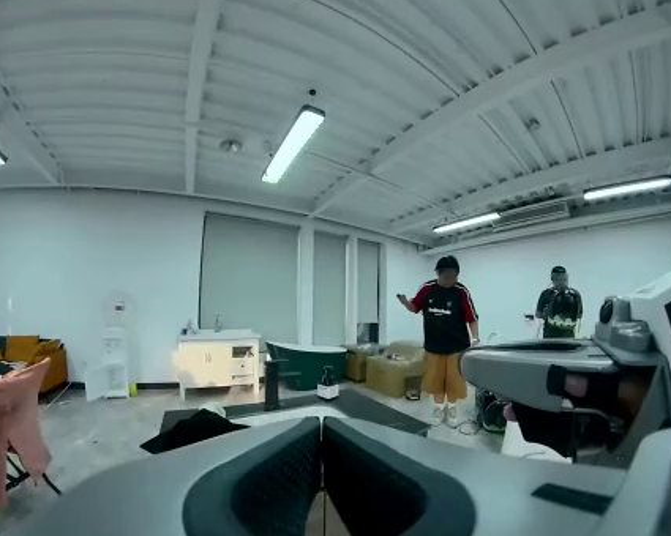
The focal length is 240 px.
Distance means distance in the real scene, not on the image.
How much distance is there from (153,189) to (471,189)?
4.379 m

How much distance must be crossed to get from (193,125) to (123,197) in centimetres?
186.1

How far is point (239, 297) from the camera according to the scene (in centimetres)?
334.6

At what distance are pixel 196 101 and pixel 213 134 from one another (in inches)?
26.61

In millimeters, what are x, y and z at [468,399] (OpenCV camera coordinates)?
(1721, 1622, 2567)

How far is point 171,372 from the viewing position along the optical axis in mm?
2548

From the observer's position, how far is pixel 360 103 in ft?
6.205

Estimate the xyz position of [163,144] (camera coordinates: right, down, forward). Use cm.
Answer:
(-182.3, -141.1, 213.7)

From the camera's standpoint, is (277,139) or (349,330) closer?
(277,139)

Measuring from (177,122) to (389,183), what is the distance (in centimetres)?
241.7

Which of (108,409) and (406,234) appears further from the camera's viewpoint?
(406,234)

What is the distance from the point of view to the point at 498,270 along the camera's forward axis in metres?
4.266

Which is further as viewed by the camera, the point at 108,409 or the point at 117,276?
the point at 117,276

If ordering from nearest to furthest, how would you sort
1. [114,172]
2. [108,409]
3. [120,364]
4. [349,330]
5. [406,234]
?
1. [108,409]
2. [120,364]
3. [114,172]
4. [349,330]
5. [406,234]

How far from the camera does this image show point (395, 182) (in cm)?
323.5

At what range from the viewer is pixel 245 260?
3.487 metres

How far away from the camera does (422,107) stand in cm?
189.8

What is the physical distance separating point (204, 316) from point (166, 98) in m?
2.628

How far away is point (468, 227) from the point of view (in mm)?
4656

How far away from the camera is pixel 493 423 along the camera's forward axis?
1.679 m

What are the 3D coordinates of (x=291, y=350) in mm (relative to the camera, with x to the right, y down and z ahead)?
(-552, 1038, 2846)

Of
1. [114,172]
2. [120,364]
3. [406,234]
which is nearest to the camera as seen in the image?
[120,364]

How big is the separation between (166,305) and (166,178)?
1703 mm
